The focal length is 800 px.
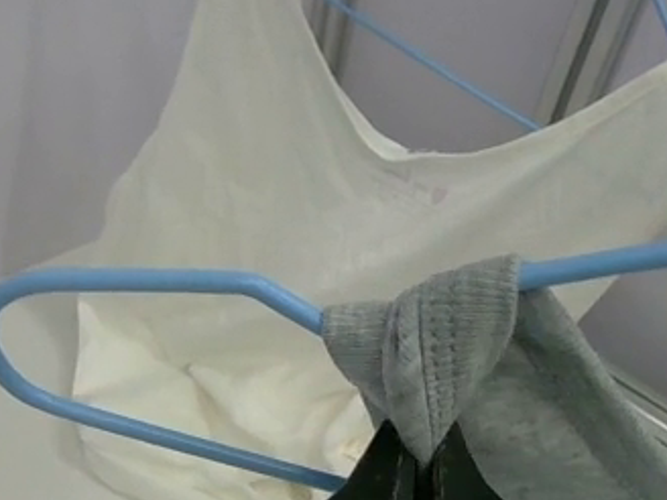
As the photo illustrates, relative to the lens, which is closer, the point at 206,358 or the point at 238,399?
the point at 238,399

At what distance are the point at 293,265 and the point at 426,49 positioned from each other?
31.5 cm

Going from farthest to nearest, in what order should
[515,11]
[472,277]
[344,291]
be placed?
1. [515,11]
2. [344,291]
3. [472,277]

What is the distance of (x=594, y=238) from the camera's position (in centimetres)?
43.8

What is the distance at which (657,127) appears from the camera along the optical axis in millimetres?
397

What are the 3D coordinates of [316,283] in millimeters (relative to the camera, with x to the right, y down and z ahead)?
(-11, 23, 541)

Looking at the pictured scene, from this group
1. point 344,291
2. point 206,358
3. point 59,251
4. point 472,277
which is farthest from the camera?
point 59,251

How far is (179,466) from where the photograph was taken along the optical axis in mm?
546

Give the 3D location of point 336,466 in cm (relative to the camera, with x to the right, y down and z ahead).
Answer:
(0.2, 14.2, 51.4)

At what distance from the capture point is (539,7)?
0.67 metres

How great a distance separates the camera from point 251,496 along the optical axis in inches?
20.93

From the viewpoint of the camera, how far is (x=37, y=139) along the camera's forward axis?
661 millimetres

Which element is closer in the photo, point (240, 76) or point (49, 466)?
point (240, 76)

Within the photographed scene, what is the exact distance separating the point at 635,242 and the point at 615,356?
1.053 ft

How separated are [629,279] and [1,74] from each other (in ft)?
1.71

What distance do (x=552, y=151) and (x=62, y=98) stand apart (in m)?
0.41

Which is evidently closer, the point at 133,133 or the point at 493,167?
the point at 493,167

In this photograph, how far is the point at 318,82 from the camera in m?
0.50

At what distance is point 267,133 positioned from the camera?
0.53 metres

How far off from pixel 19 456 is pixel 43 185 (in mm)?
233

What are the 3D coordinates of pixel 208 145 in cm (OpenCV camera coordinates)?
(-8.2, -6.8, 55.1)

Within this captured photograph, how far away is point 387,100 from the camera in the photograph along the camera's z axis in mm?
827

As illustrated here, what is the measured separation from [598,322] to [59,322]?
1.543 ft
